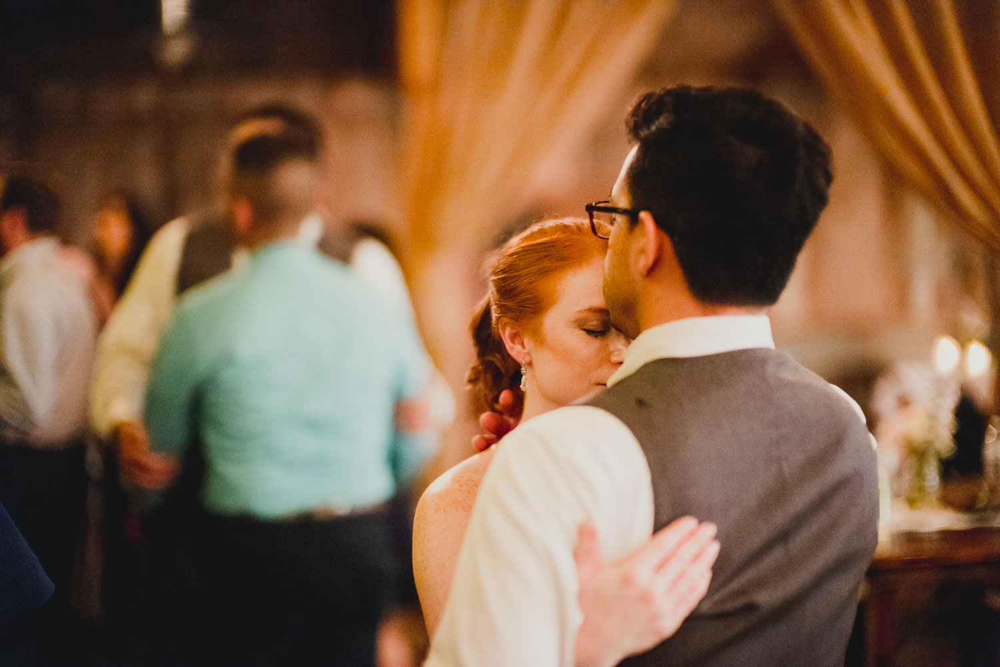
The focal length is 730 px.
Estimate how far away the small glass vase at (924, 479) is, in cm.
257.4
